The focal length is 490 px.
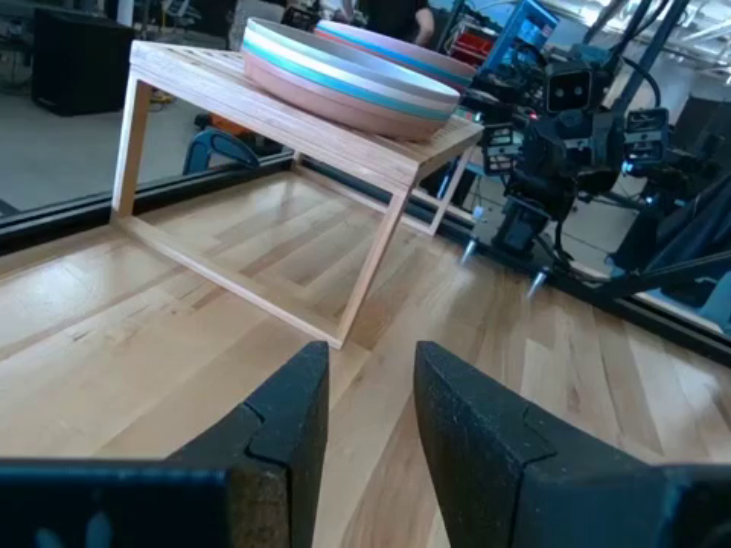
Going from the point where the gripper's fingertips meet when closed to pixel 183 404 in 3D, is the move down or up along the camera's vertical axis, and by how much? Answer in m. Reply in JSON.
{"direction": "down", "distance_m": 0.063}

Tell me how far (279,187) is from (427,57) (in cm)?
28.2

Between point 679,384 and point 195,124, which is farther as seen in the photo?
point 195,124

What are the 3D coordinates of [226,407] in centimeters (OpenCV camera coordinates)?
(-9.1, 8.7, 31.6)

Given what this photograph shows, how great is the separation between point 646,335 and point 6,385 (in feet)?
2.41

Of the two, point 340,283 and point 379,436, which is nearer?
point 379,436

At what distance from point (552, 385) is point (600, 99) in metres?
0.33

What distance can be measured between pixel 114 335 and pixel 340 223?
381 millimetres

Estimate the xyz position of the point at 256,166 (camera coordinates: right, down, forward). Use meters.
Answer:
(-0.159, -0.155, 0.706)

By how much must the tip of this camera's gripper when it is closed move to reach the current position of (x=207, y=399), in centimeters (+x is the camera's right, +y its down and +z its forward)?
(-10.6, 6.3, 20.7)

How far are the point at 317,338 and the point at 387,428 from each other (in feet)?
0.34

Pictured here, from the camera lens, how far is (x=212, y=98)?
0.38 metres

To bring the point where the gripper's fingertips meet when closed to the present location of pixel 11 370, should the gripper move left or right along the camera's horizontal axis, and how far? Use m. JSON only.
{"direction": "left", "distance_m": 0.215}

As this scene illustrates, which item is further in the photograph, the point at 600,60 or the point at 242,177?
the point at 242,177

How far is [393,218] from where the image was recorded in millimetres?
369

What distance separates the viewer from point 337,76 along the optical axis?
0.34 m

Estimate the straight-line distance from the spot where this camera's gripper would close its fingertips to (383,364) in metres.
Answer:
0.32

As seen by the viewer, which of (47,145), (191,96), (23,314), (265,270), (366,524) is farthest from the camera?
(47,145)

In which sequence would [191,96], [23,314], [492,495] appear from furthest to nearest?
[191,96], [23,314], [492,495]

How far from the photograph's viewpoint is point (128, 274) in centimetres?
40.0

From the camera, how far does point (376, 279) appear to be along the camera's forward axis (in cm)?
56.2

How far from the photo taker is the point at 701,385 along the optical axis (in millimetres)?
612

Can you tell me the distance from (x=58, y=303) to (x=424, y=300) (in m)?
0.36

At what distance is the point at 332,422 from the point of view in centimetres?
34.0

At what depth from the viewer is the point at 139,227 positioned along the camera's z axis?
0.46 m

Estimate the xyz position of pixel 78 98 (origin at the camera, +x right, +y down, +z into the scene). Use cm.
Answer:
(-189.8, -116.3, 312.1)

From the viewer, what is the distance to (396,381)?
40.6 cm
